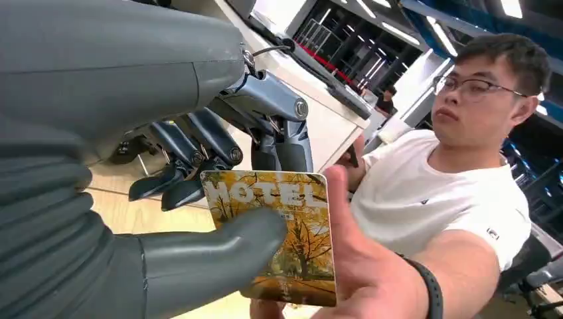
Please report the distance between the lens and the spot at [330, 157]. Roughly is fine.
Seen from the camera, the spot at [330, 157] lies at a depth of 18 in.

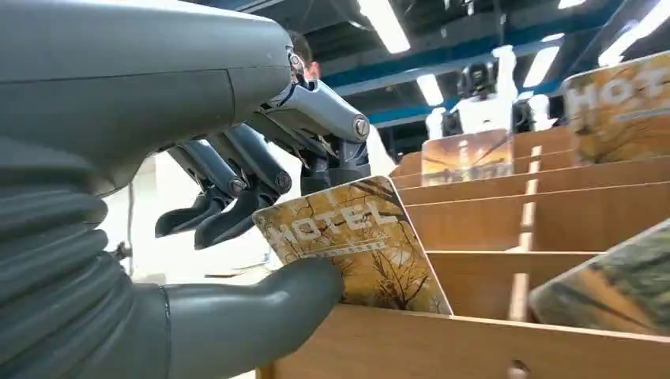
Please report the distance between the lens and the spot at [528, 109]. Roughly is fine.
Seen from the camera, the spot at [528, 109] lies at a depth of 79 in.

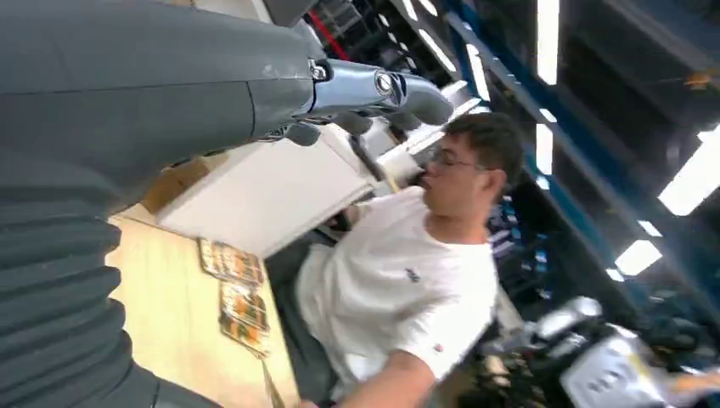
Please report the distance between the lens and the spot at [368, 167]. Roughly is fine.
Seen from the camera, the spot at [368, 167] lies at a depth of 20 in.

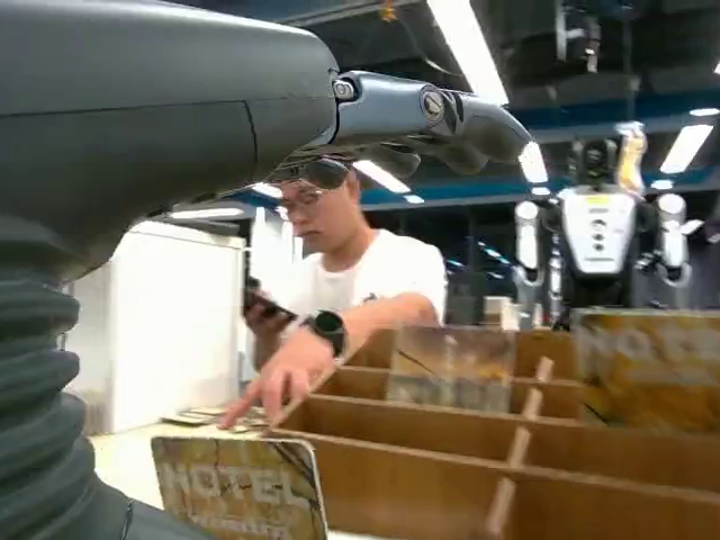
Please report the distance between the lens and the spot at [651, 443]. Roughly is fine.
Seen from the camera, the spot at [651, 443] lies at a depth of 6 in.

